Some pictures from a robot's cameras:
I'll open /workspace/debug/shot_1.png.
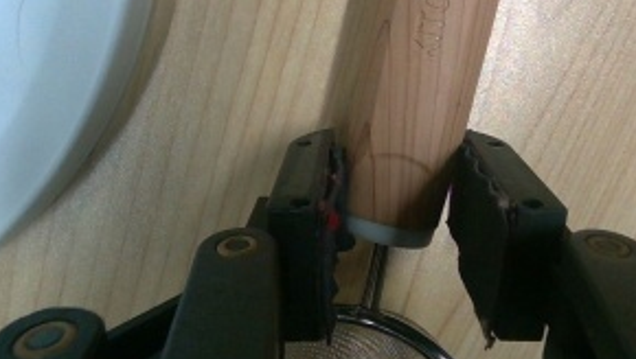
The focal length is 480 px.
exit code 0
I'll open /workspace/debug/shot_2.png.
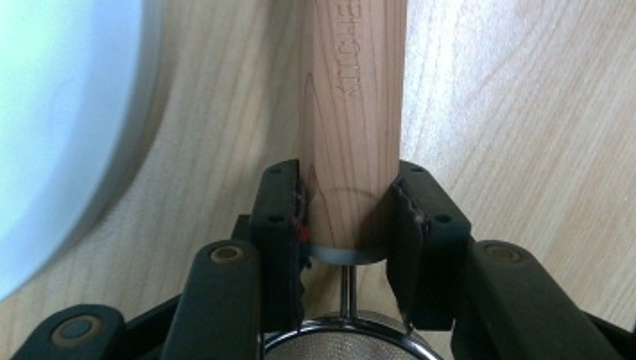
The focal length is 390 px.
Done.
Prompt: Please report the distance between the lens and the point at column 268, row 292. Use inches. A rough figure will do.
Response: Roughly 3 inches from the viewpoint.

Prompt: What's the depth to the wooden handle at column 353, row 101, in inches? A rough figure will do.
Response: Roughly 3 inches from the viewpoint.

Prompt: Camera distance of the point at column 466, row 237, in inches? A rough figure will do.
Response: Its depth is about 3 inches.

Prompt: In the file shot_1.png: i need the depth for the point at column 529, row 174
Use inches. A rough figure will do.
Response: It's roughly 3 inches from the lens.

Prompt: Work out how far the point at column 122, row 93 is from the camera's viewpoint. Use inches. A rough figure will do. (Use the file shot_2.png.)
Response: Maybe 4 inches.

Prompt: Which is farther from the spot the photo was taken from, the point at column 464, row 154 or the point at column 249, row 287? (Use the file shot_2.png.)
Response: I'd go with the point at column 464, row 154.

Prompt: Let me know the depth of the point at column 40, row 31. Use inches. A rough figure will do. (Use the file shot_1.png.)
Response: About 4 inches from the camera.

